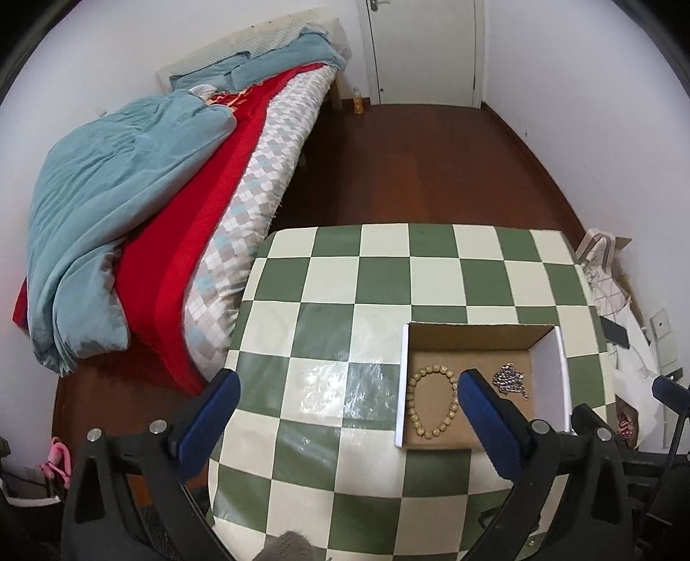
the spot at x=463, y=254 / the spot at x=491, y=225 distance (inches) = 30
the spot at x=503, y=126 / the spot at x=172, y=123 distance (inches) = 77
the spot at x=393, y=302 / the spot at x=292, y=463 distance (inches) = 9
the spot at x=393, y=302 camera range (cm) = 35
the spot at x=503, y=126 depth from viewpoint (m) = 1.36
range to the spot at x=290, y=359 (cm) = 33
